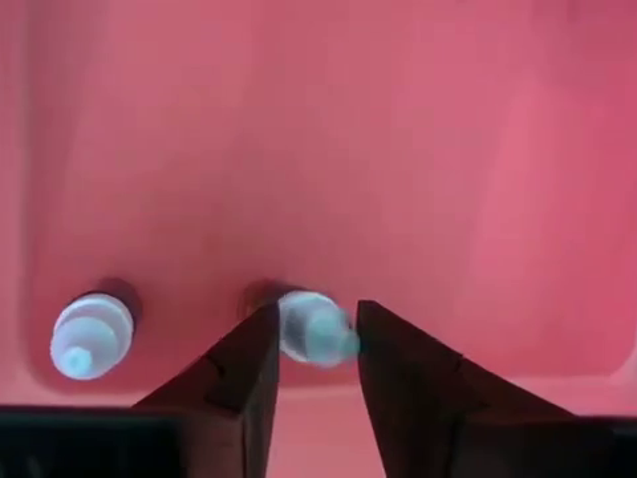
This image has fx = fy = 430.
The distance from the fingertips to the small pale-capped bottle located at (313, 327) is 0.5 inches.
